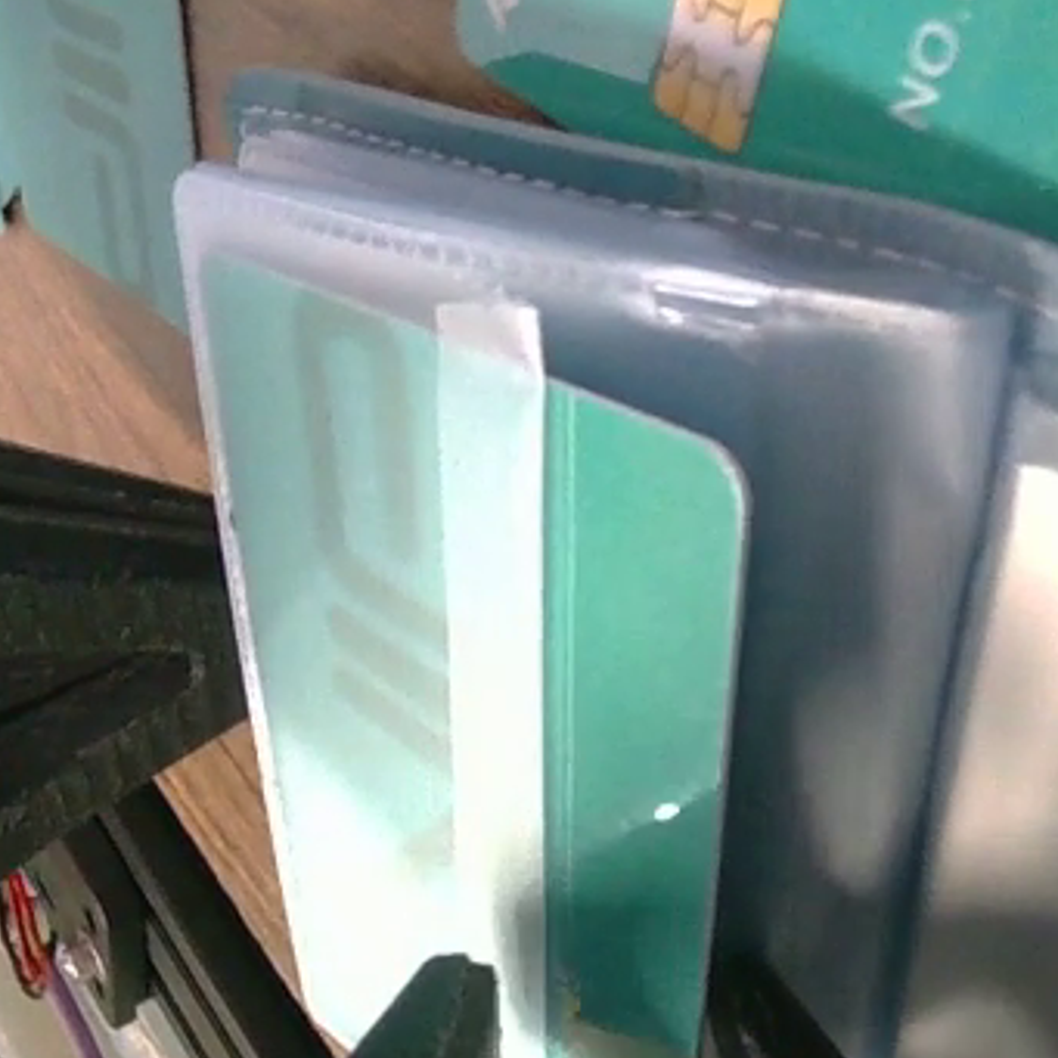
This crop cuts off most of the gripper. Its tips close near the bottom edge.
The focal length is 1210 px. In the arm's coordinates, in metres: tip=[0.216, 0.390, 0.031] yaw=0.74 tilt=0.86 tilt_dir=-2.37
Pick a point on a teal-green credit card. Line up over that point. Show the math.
Teal-green credit card: pixel (969, 44)
Where the gripper would land: (594, 1026)
Offset right in the image ~ 0.013 m
Offset up in the image ~ 0.071 m
Image right, in the arm's axes = (cos(yaw), sin(yaw)) = (cos(0.74), sin(0.74)) = (0.738, 0.674)
Image up, in the arm's axes = (-sin(yaw), cos(yaw)) = (-0.674, 0.738)
Move = offset right * image right + offset up * image up = 0.013 * (0.738, 0.674) + 0.071 * (-0.674, 0.738) = (-0.038, 0.061) m
Goal = tip + move = (0.216, 0.390) + (-0.038, 0.061) = (0.178, 0.451) m
Length of the move = sqrt((-0.038)**2 + 0.061**2) = 0.072 m
Lined up to begin with (within 0.02 m)? 0.072 >= 0.02, so no
